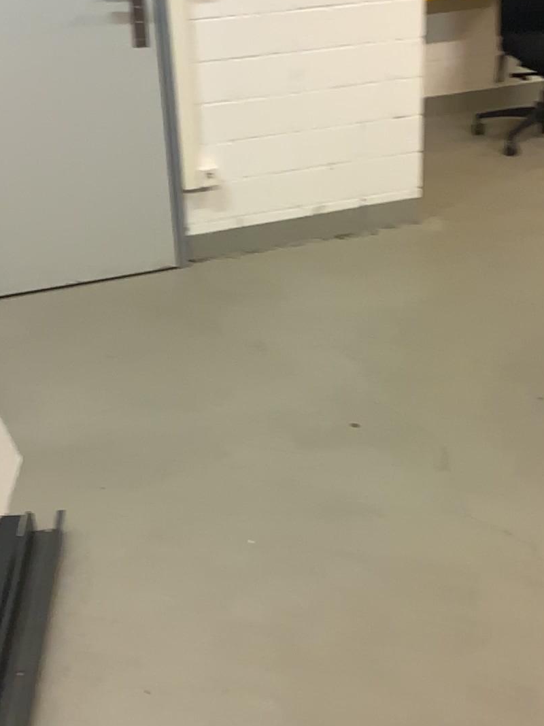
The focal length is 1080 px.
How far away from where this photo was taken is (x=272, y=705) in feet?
6.83

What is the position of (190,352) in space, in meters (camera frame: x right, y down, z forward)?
(-0.26, -0.03, 3.41)

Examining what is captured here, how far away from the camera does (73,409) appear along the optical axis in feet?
10.2

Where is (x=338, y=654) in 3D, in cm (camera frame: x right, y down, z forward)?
(13, 58, 219)

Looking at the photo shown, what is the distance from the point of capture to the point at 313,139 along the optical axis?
13.4 ft

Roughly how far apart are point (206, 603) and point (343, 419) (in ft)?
2.68

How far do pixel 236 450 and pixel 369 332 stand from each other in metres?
0.78

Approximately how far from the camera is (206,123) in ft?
12.8

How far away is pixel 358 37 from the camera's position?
13.0 ft

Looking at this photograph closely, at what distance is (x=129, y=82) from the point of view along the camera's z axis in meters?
3.72

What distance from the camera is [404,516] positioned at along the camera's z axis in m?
2.60

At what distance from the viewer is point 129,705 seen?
209 centimetres

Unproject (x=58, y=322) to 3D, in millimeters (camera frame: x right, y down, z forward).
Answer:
(-720, -137, 3660)

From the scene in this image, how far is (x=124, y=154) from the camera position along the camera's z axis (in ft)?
12.5
